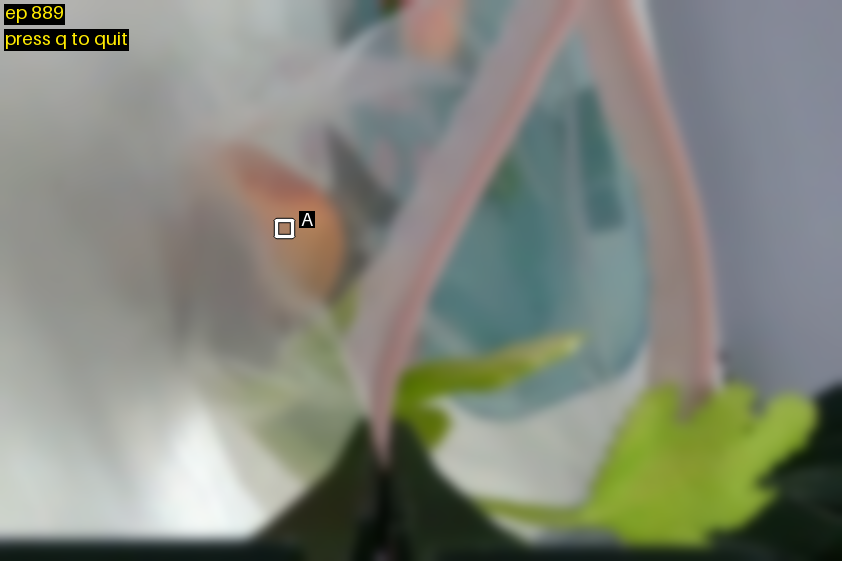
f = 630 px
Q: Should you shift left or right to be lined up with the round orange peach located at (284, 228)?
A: left
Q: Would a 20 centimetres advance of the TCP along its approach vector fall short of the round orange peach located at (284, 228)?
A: yes
